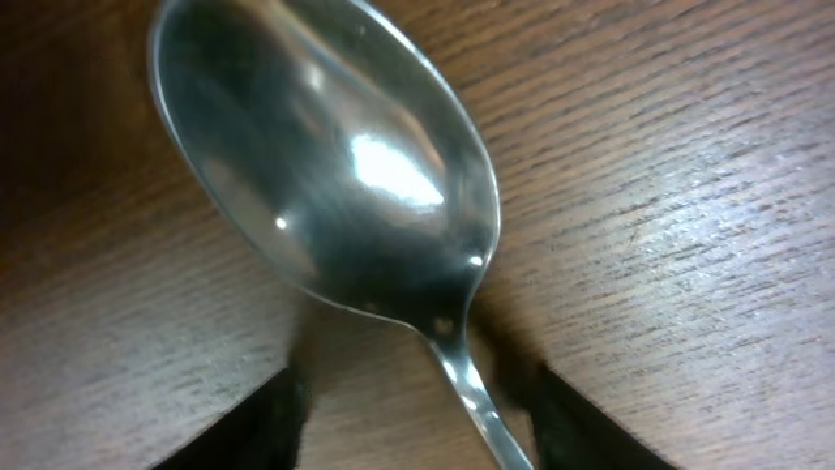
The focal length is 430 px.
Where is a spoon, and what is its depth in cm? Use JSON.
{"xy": [320, 124], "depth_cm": 7.3}
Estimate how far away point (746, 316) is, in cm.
8.7
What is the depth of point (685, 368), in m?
0.093
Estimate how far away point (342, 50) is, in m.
0.068
